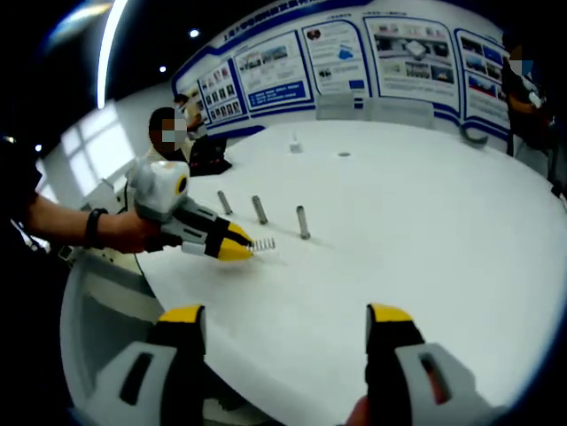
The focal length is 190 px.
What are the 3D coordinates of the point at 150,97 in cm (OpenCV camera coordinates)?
(-324.3, -292.3, 278.6)

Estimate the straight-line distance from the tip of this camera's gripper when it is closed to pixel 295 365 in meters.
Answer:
0.093

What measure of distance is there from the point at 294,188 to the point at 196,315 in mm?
368

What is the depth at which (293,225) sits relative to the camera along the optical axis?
32.6 centimetres

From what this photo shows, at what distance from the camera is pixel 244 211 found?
0.397 metres

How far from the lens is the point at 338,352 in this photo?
152mm

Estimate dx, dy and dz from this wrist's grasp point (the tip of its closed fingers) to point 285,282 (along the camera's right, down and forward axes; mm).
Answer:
(-5, 22, 114)

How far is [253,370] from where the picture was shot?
0.497 feet

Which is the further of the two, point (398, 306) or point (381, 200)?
point (381, 200)

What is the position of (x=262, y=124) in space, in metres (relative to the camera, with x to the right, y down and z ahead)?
(-0.378, -1.514, 2.669)

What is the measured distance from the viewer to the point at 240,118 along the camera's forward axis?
2.803 meters

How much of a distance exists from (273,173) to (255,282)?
13.91 inches

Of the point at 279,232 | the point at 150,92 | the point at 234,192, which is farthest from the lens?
the point at 150,92

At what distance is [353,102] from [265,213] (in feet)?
6.127

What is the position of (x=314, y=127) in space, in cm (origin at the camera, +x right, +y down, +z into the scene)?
(15.1, -50.8, 92.4)

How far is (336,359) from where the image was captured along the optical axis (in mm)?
147

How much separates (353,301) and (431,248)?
5.90 inches

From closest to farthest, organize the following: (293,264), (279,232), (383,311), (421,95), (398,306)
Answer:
(383,311)
(398,306)
(293,264)
(279,232)
(421,95)

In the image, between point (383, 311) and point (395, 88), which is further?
point (395, 88)

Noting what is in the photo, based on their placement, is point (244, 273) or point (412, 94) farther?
point (412, 94)

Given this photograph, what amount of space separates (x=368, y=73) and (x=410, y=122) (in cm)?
122.9

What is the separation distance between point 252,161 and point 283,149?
13.1 centimetres

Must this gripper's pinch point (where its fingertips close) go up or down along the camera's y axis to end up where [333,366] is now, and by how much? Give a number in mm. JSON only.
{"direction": "down", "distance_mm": 87}

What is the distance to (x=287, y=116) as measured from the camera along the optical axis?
2348 mm

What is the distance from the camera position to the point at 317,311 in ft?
0.647

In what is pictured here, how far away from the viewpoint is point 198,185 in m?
0.600

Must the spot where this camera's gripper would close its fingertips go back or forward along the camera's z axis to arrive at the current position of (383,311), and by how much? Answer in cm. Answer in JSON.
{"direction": "back", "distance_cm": 3.5}
